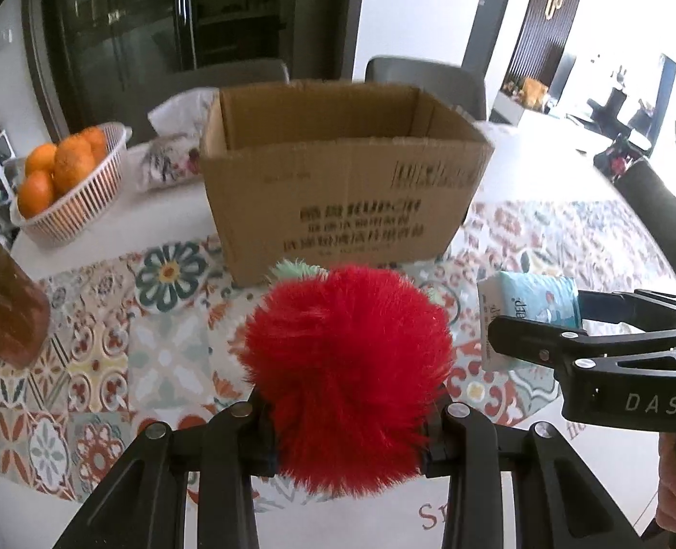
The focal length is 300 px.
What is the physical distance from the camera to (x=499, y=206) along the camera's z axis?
40.8 centimetres

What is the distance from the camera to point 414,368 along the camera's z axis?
0.250 feet

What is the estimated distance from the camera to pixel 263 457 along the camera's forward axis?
6.4cm

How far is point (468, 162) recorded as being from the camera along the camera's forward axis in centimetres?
21.3

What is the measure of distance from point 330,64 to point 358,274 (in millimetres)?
1592

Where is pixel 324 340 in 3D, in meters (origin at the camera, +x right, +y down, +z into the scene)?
(-0.003, 0.017, 0.073)

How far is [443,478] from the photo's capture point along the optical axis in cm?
19.6

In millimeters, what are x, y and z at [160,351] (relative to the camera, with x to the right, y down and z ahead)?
(-173, 74, 243)

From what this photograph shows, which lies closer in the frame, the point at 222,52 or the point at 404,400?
the point at 404,400

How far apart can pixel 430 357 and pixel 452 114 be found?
10.72 inches

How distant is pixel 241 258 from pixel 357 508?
23.3 cm

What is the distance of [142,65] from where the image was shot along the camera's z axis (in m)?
0.892

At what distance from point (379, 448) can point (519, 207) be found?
477 millimetres

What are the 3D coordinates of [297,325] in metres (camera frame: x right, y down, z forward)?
(-0.011, 0.013, 0.077)

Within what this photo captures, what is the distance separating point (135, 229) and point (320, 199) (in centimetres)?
28.4

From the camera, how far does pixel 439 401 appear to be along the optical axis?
0.081 metres

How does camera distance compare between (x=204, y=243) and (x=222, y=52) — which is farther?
(x=222, y=52)

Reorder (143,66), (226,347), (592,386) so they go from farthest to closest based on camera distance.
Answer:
(143,66) > (226,347) > (592,386)

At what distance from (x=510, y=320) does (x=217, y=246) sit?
0.301 m

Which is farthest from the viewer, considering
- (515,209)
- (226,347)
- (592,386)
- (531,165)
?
(531,165)

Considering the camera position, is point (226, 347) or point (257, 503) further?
point (226, 347)

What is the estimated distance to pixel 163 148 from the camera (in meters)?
0.347

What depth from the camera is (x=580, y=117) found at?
2263mm
